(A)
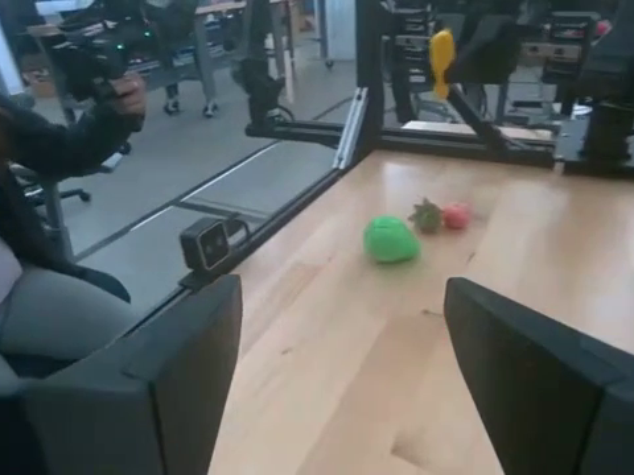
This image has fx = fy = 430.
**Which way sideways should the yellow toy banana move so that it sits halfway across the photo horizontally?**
left

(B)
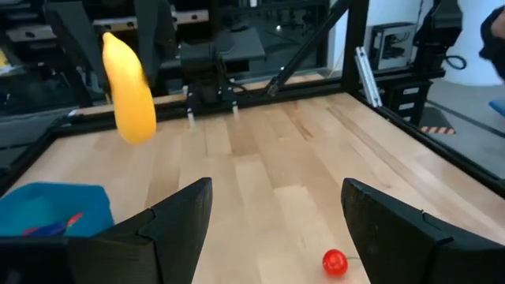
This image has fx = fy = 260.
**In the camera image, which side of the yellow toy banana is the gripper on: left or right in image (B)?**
right

